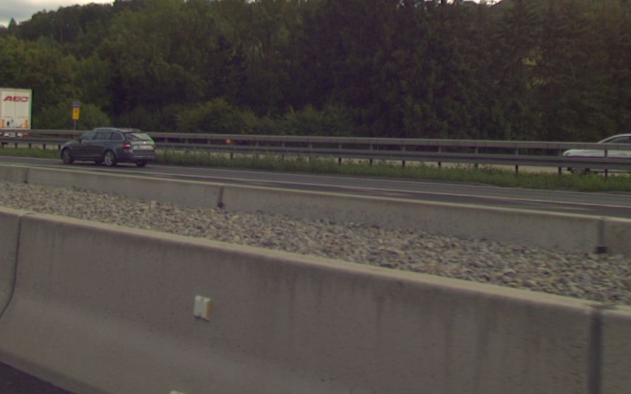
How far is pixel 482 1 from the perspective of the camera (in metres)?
70.8

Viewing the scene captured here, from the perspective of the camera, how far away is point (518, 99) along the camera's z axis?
70.7 m

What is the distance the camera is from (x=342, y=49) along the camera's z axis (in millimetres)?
74742

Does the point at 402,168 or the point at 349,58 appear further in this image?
the point at 349,58

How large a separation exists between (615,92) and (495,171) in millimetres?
54711

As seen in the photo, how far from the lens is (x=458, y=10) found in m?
70.0

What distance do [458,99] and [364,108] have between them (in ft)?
28.3

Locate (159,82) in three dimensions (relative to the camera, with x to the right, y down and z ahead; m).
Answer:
(-16.33, -11.59, 76.95)

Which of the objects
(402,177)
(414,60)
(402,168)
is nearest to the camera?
(402,177)

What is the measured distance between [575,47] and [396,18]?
1741 centimetres

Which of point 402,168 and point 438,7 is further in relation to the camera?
point 438,7

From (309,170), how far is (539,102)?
50.6 meters

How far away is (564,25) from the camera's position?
236ft

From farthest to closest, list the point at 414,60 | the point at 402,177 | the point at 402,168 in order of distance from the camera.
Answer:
the point at 414,60, the point at 402,168, the point at 402,177

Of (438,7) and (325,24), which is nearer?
(438,7)

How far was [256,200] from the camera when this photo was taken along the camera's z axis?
614 inches

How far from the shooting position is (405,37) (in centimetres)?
6752

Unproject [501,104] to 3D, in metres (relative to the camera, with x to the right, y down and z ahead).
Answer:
(17.34, -8.37, 70.03)

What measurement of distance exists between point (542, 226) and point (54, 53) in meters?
63.5

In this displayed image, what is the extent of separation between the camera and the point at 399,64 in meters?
66.3

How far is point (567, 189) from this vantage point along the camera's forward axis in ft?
74.3

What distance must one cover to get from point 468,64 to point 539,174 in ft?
158

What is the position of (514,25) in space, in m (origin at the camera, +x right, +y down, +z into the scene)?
(19.31, -16.20, 72.10)
